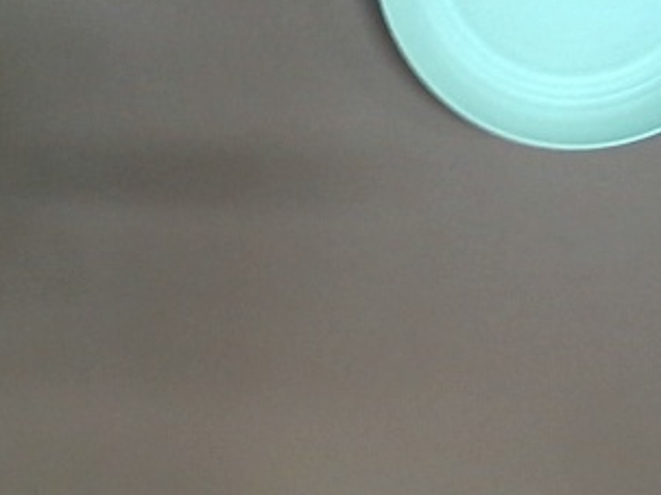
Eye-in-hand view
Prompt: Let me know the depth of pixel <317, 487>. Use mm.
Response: 611 millimetres.

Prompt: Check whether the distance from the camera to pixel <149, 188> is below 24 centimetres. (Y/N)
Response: N

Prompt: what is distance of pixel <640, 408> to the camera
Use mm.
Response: It's about 560 millimetres away.

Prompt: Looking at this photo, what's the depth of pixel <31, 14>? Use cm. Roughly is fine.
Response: I'd say 49 centimetres.

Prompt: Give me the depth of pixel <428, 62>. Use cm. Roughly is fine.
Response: Pixel <428, 62> sits about 46 centimetres away.

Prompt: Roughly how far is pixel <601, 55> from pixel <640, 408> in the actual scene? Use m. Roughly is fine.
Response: Around 0.24 metres.

